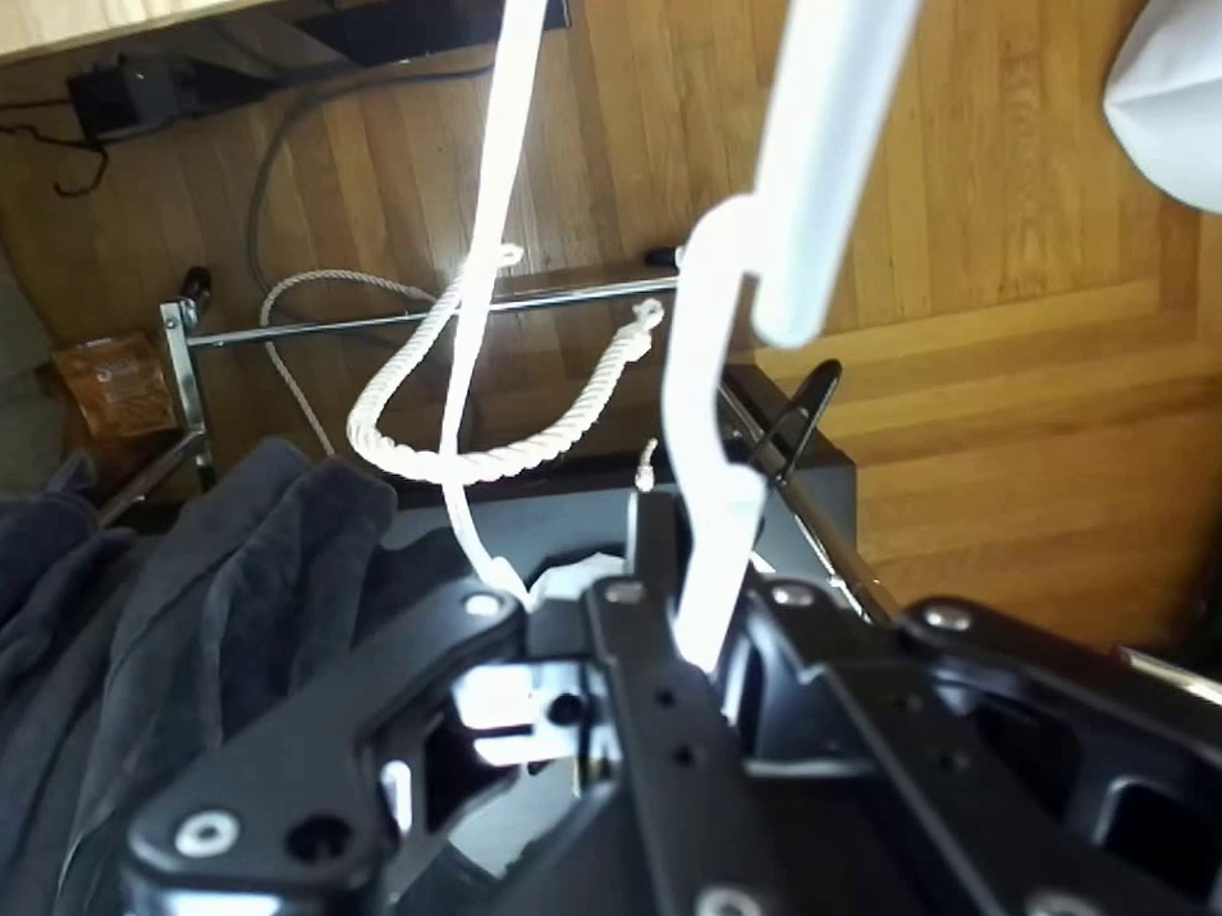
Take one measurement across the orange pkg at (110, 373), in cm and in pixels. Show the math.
Real size ≈ 15.0 cm
Endpoints: (100, 339), (129, 436)
Size in the image = √((129 − 100)² + (436 − 339)²) = 101 px
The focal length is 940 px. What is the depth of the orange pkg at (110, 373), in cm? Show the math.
Distance from the camera = focal length × real size ÷ size in the image = 940 × 15.0 ÷ 101 = 139.6 cm
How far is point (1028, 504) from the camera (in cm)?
144.0
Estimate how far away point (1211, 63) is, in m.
1.067
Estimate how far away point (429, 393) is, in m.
1.394
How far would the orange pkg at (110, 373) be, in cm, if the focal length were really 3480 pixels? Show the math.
Distance from the camera = focal length × real size ÷ size in the image = 3480 × 15.0 ÷ 101 = 516.8 cm
